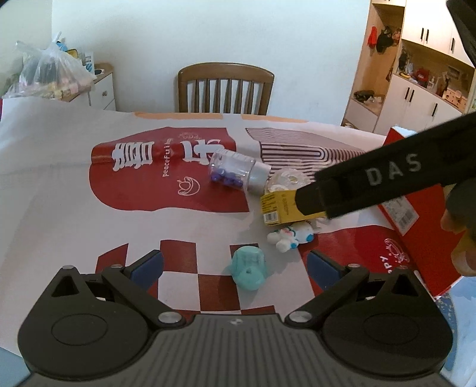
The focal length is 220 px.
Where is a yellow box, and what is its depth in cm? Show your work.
Location: (278, 206)
Endpoints: (290, 190), (294, 221)
Size in pixels = √((294 - 290)² + (221 - 190)²) = 31 px
Actual size ≈ 2.9 cm
Depth = focal length · actual size / size in pixels = 220 · 2.9 / 31 = 20.6 cm
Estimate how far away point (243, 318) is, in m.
0.059
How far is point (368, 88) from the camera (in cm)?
236.7
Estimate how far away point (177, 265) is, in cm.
17.6
